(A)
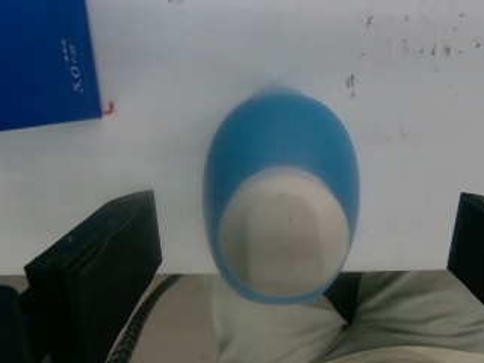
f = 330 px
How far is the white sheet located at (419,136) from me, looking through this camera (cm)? approximately 25.1 centimeters
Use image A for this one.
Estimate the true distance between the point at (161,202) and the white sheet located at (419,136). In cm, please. approximately 21.9 centimeters
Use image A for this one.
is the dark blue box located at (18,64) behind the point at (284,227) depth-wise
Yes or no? yes
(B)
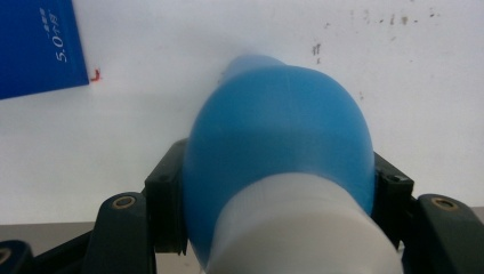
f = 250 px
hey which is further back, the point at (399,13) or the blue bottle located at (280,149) the point at (399,13)
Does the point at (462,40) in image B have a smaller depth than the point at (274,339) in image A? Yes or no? yes
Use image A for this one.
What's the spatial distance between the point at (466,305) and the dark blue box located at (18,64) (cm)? approximately 52.8 centimeters
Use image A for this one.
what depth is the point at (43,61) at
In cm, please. approximately 20.2 centimeters
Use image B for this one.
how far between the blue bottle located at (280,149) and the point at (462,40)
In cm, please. approximately 24.2 centimeters
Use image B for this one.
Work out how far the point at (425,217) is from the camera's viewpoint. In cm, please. approximately 6.5 centimeters
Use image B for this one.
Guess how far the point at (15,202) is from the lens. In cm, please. approximately 24.6 centimeters
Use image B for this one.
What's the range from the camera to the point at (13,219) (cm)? approximately 25.2 centimeters
